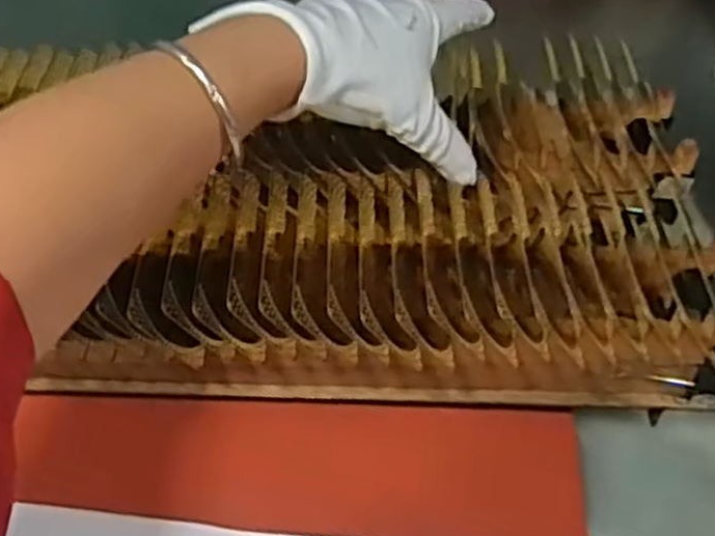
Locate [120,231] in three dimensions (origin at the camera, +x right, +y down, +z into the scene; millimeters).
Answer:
(-81, -13, 279)

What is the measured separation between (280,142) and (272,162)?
0.017 m

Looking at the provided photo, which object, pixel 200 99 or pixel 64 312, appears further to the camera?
pixel 200 99

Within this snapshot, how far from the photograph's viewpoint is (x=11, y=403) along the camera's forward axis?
9.27 inches

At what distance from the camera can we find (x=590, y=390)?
0.413 meters

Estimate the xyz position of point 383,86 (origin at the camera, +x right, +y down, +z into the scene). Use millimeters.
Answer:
(11, -82, 369)

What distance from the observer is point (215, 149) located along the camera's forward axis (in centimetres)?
31.6

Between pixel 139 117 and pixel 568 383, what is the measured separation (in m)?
0.242

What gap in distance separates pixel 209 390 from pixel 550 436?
0.550ft

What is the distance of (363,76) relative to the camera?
36.3cm

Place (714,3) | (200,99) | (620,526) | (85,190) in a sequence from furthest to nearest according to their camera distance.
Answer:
(714,3) → (620,526) → (200,99) → (85,190)

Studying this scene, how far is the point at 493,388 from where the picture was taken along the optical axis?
413 millimetres

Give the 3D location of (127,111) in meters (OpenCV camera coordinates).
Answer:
(-0.080, -0.054, 0.278)

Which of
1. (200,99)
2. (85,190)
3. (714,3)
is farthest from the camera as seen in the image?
(714,3)

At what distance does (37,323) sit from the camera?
0.855 ft

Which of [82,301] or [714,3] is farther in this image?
[714,3]

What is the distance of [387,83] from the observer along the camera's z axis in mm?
370

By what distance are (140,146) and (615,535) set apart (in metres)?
0.285

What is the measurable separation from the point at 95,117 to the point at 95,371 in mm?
194

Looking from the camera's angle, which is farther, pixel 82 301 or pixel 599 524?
pixel 599 524

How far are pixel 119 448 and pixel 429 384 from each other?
0.162 metres

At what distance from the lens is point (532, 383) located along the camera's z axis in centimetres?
41.1

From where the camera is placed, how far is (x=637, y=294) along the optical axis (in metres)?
0.407
